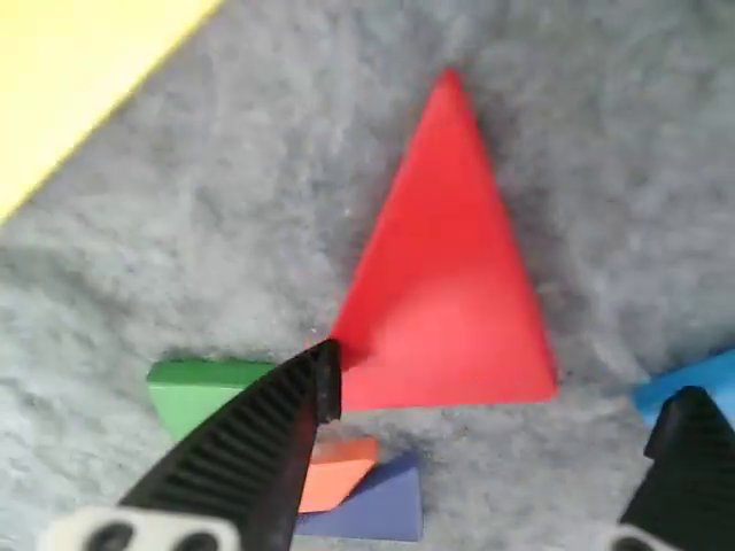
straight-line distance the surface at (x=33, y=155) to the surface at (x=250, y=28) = 6 cm
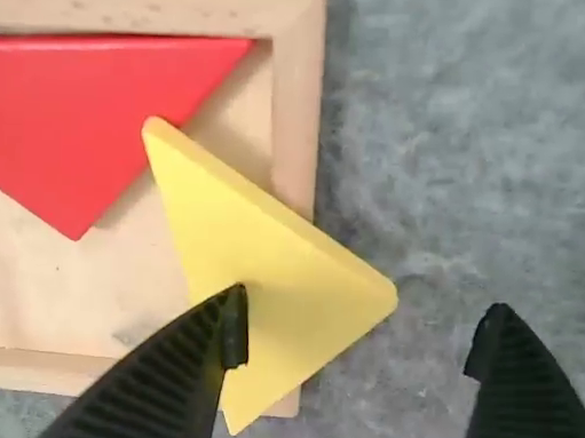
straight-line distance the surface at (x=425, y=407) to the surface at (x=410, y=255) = 6 cm
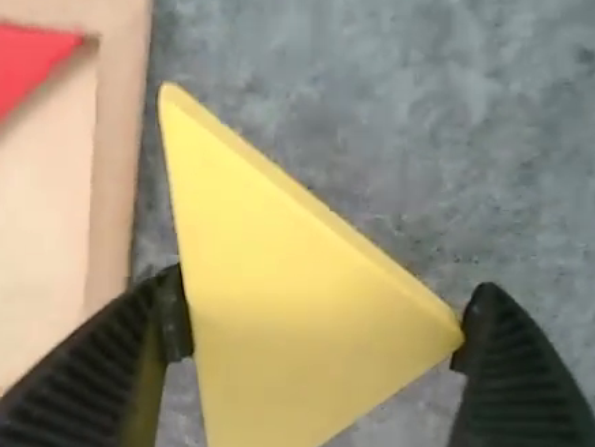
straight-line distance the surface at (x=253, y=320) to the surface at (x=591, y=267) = 12 cm
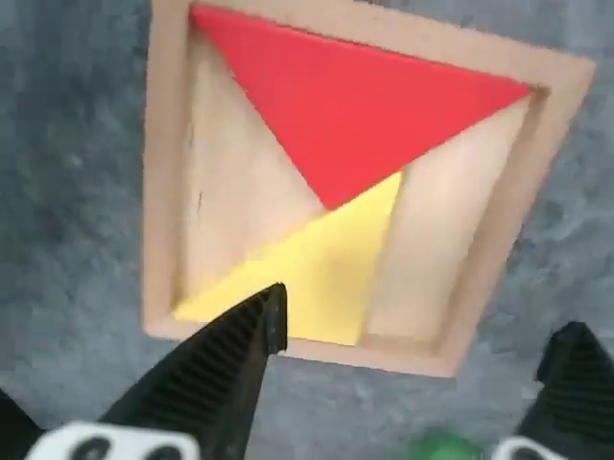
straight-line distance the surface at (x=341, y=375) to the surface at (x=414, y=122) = 11 cm
